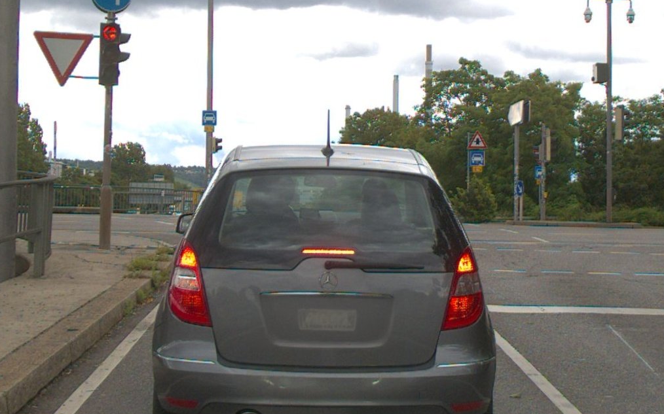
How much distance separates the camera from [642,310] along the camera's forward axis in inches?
443

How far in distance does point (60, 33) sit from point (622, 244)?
12.1 m

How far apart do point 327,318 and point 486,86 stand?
68201 millimetres

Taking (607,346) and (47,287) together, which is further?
(47,287)

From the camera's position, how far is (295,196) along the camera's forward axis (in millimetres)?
6582

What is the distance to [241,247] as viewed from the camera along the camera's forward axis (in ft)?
17.4

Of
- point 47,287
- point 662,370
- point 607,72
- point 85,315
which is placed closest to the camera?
point 662,370

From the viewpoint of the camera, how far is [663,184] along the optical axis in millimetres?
51893

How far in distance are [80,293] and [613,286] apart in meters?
6.86

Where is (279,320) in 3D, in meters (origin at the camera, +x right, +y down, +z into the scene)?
(-0.25, 0.51, 5.07)

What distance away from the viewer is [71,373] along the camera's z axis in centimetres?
726

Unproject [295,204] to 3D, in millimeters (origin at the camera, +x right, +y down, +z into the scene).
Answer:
(-232, -15, 6653)

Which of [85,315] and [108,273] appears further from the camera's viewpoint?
[108,273]

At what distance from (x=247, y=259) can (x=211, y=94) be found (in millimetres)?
41532

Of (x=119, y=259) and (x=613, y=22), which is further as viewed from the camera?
(x=613, y=22)

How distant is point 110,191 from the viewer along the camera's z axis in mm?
40856

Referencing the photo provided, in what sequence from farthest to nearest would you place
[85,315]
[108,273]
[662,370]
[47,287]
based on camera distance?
[108,273] > [47,287] > [85,315] > [662,370]

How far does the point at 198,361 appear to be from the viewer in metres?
5.04

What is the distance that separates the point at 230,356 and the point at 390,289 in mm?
823

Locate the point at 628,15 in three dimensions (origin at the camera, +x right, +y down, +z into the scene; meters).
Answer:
(8.29, -5.11, 29.28)

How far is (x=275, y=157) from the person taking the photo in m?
5.29

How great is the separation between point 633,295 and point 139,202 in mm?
30947

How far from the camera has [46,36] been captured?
14878mm
